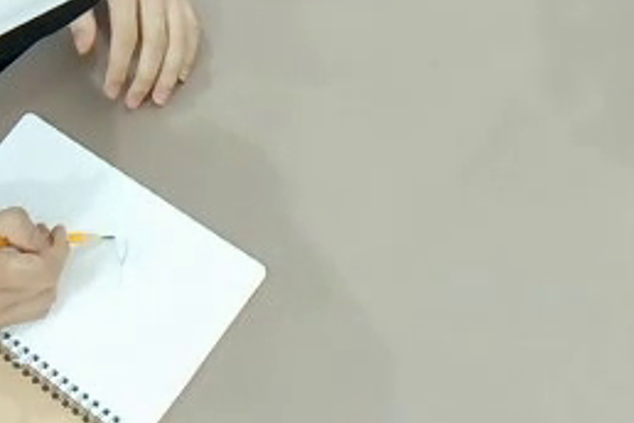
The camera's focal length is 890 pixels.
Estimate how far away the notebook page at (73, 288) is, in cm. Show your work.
Actual size ≈ 13.2 cm
Opposite edges: (27, 351), (145, 190)
Size in pixels = √((145 - 27)² + (351 - 190)²) = 200 px
Distance from the camera = focal length · actual size / size in pixels = 890 · 13.2 / 200 = 58.7 cm
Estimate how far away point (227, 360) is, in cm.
55.3
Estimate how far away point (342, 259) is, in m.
0.57
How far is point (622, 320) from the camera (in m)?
0.54
